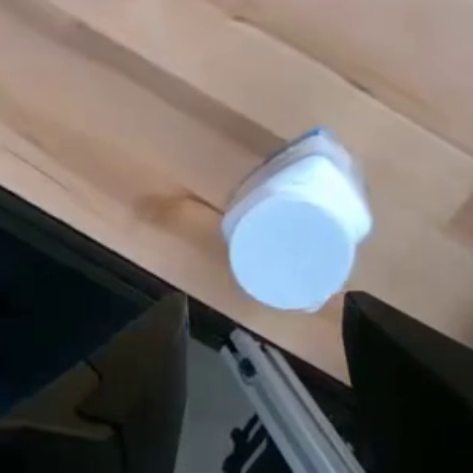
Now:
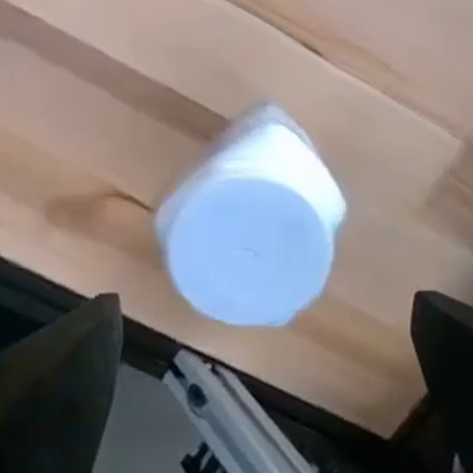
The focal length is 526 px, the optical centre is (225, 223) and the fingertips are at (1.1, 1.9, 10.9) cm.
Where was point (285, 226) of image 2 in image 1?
[319, 241]
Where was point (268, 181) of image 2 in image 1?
[310, 203]
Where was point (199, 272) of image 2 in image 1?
[250, 267]
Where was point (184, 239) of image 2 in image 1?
[243, 243]
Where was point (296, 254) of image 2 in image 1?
[324, 261]
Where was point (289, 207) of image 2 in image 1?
[323, 226]
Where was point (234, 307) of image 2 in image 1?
[279, 294]
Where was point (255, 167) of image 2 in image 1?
[301, 190]
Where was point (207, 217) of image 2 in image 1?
[262, 228]
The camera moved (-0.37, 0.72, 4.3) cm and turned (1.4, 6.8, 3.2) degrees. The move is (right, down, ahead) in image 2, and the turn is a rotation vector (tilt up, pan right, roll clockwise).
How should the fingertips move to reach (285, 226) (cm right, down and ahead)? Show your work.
Match in image 1: (319, 241)
Lens distortion: small
Without the rotation = (319, 241) rotated by (-1.4, -6.8, -3.2) degrees = (257, 250)
Shift in x = 257 − 285 = -28 px
Pixels from centre = 257 − 225 = 32 px
Depth = (focal length × move right − pixels from centre × move ahead) / shift = (526 × (-0.37) − 32 × 4.3) / (-28) = (-194.62 − 137.6) / (-28) = -332.22 / (-28) = 11.9 cm
Right of the camera = (x − centre x) × depth / focal length = (285 − 225) × 11.9 / 526 = 1.4 cm
Down from the camera = (y − centre y) × depth / focal length = (226 − 223) × 11.9 / 526 = 0.1 cm
Offset = (right, down, depth) − fingertips = (1.4, 0.1, 11.9) − (1.1, 1.9, 10.9) = (0.3, -1.8, 1.0) cm
Between the fingers? no
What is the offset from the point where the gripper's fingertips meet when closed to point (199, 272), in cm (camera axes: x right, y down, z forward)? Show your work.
Match in image 1: (250, 267)
Lens distortion: small
Without the rotation = (250, 267) rotated by (-1.4, -6.8, -3.2) degrees = (190, 280)
Shift in x = 190 − 199 = -9 px, too small to triangulate
Depth ≈ 12.8 cm
Right of the camera = (x − centre x) × depth / focal length = (199 − 225) × 12.8 / 526 = -0.6 cm
Down from the camera = (y − centre y) × depth / focal length = (272 − 223) × 12.8 / 526 = 1.2 cm
Offset = (right, down, depth) − fingertips = (-0.6, 1.2, 12.8) − (1.1, 1.9, 10.9) = (-1.7, -0.7, 1.9) cm
Between the fingers? no
